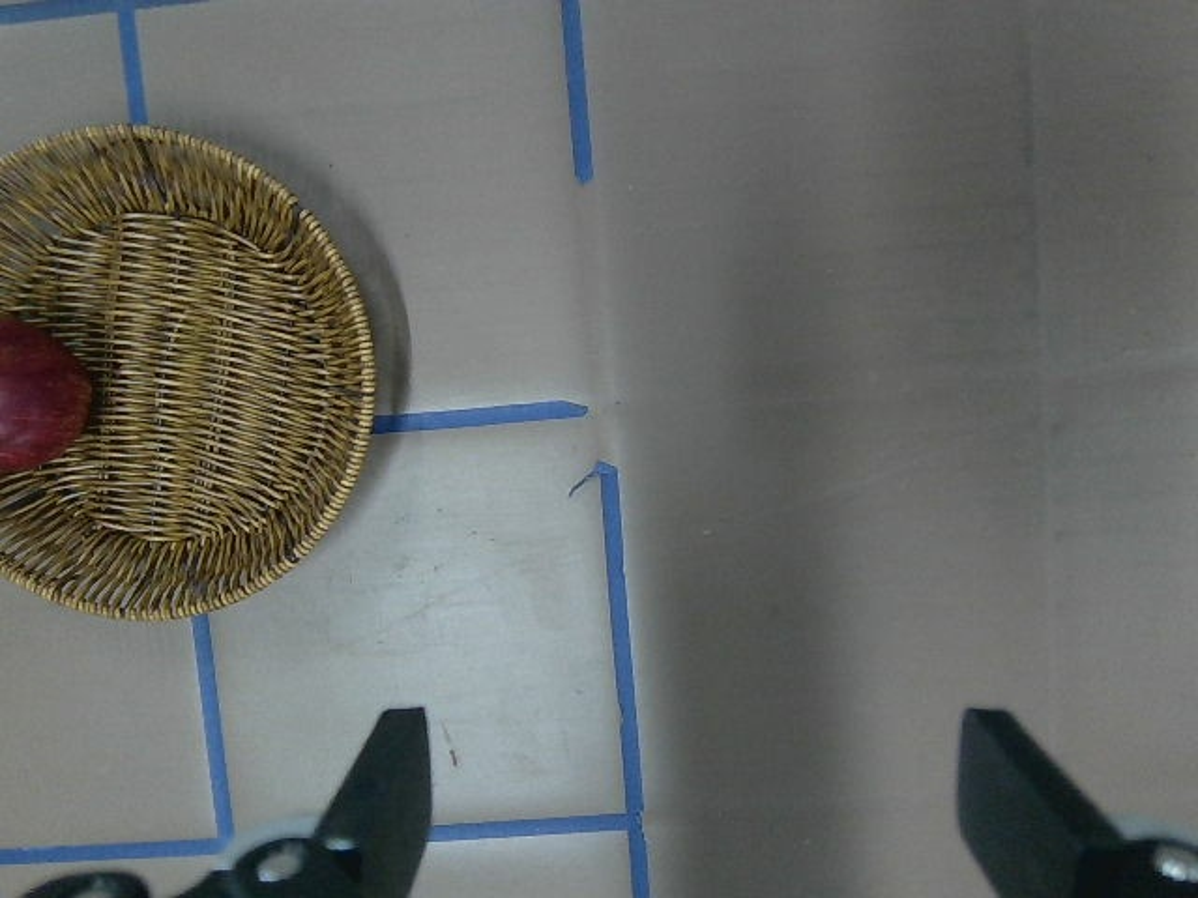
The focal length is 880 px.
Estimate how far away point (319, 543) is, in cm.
48.6
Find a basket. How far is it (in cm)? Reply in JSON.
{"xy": [206, 300], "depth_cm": 46.7}
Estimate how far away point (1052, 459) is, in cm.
47.2
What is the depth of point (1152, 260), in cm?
45.8
